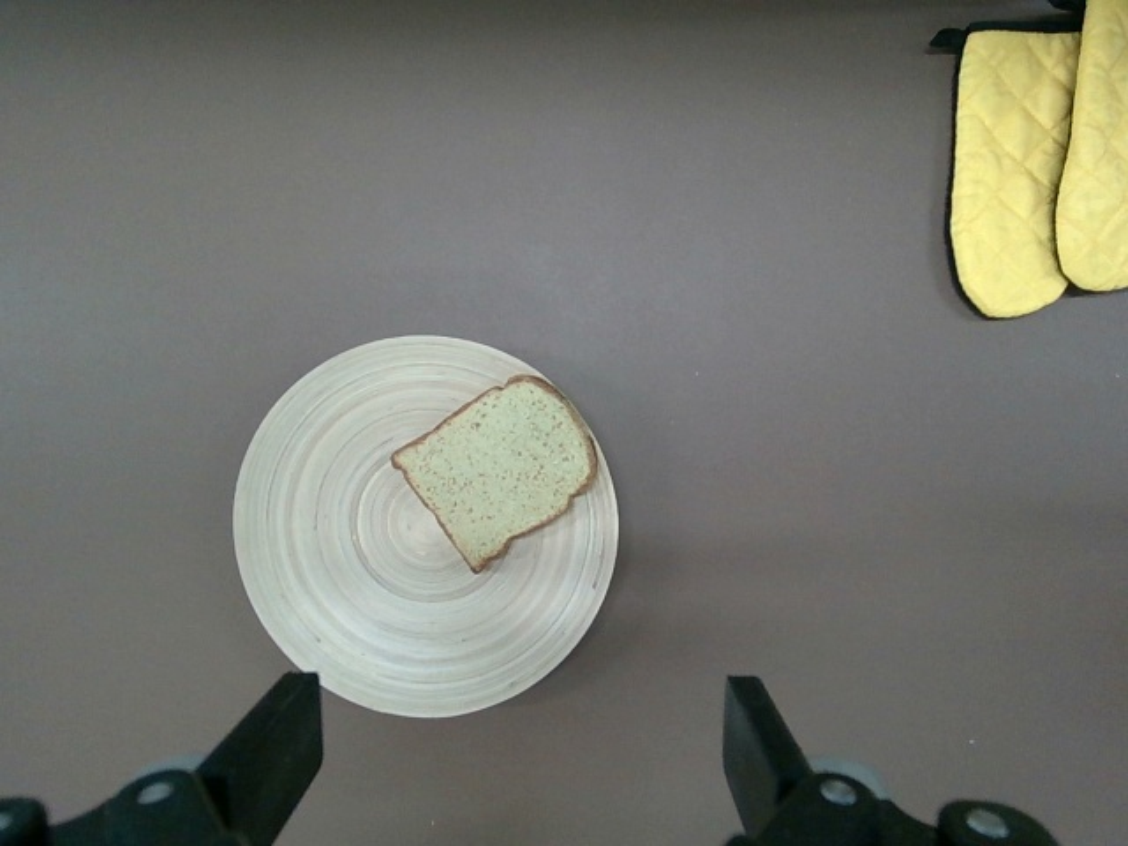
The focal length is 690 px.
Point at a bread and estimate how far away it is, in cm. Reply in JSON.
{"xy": [497, 471], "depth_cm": 52.3}
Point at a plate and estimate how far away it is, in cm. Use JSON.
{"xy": [335, 566], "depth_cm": 55.7}
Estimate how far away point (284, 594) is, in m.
0.546
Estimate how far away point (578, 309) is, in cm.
55.7
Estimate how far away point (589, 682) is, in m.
0.572
